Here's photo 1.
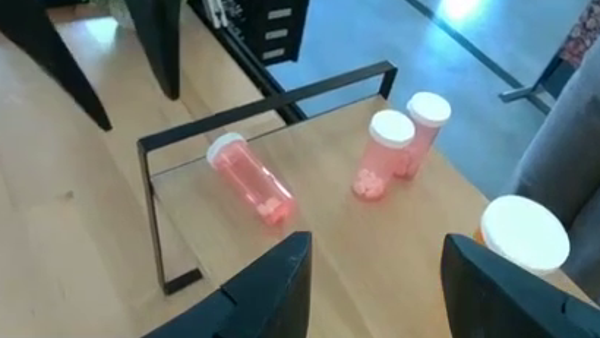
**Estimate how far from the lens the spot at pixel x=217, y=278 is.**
11.2 inches

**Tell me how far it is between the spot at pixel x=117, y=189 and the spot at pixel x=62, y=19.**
12.8 inches

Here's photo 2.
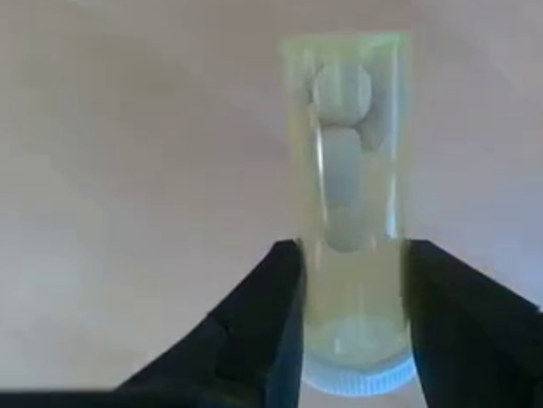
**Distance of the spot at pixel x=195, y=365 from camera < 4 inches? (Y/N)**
Y

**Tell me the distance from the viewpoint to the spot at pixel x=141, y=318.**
7.0 inches

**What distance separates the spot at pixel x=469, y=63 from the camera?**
5.3 inches

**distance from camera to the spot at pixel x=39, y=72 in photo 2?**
5.3 inches

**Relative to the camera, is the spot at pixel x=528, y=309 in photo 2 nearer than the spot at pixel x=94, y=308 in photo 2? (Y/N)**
Y

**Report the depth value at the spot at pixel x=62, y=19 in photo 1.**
26.4 inches

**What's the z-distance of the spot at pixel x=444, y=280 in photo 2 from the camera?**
3.4 inches

